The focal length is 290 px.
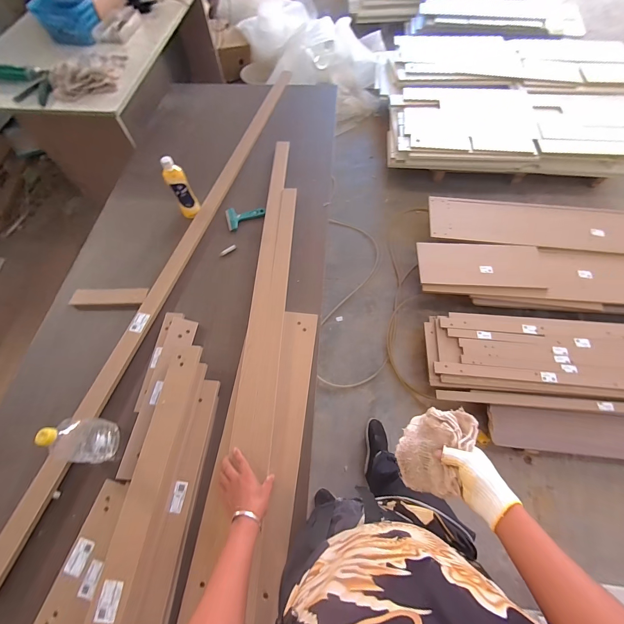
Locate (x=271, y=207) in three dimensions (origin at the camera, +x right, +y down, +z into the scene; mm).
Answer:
(-144, -370, 1030)

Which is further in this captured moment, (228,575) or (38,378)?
(38,378)

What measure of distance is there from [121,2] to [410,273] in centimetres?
197.5

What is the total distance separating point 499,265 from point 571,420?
746 millimetres

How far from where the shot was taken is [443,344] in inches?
52.01

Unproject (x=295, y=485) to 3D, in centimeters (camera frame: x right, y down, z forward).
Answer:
(-4.0, 40.7, 68.3)

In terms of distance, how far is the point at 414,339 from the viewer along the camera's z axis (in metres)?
1.48

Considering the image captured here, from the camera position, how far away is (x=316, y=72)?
7.306ft

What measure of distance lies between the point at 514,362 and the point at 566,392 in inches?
9.53

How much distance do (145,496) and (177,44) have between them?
7.944ft

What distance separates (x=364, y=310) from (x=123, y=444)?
1.15 meters

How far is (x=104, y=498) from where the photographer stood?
664mm

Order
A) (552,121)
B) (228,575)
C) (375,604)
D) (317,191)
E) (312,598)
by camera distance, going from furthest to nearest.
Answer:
(552,121) → (317,191) → (228,575) → (312,598) → (375,604)

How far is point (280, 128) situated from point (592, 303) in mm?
1680

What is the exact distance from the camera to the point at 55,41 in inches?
51.87

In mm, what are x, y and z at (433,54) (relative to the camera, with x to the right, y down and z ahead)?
(830, -1758, 1992)

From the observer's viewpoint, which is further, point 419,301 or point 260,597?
point 419,301

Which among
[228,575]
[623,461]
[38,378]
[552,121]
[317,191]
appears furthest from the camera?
[552,121]

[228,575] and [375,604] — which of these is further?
[228,575]

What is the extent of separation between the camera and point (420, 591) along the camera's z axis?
0.27 meters

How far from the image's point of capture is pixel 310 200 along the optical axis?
1.06m

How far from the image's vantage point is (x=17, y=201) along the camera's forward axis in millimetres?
1960

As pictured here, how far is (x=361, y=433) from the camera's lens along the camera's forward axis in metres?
1.31
